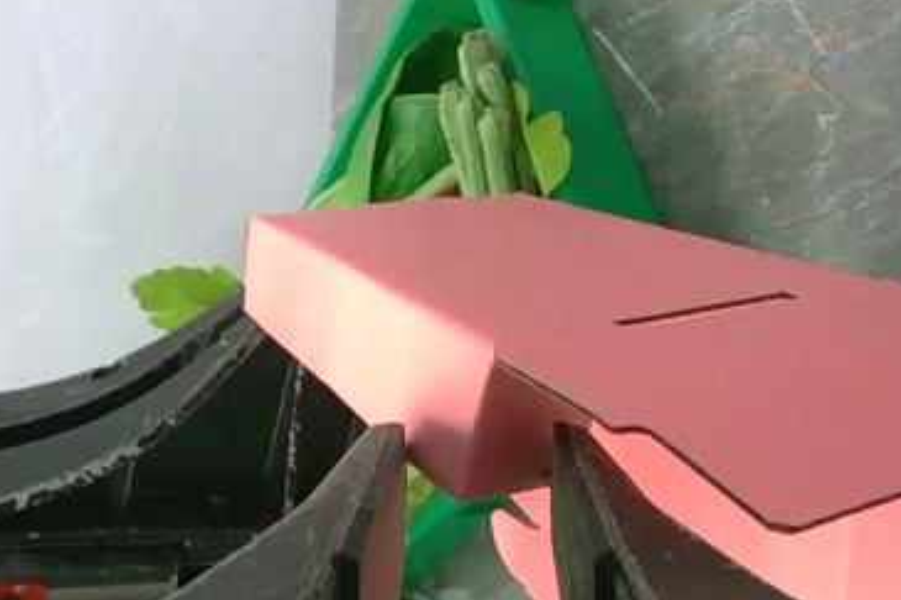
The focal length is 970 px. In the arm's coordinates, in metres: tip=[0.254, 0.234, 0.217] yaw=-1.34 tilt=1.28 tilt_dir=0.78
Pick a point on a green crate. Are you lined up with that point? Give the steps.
Green crate: pixel (573, 92)
Going straight down, the gripper lands at: (474, 448)
Error right in the image ≈ -0.215 m, after correcting for the viewing angle (in raw pixels, the point is right of the landing spot)
Error up in the image ≈ 0.144 m
Image right, in the arm's axes = (cos(yaw), sin(yaw)) = (cos(-1.34), sin(-1.34)) = (0.229, -0.973)
Image up, in the arm's axes = (-sin(yaw), cos(yaw)) = (0.973, 0.229)
Move = error right × image right + error up × image up = -0.215 × (0.229, -0.973) + 0.144 × (0.973, 0.229) = (0.091, 0.242) m
Target = tip + move = (0.254, 0.234) + (0.091, 0.242) = (0.345, 0.476) m
Length of the move = √(0.091² + 0.242²) = 0.259 m
Lined up (within 0.02 m)? 0.259 ≥ 0.02, so no
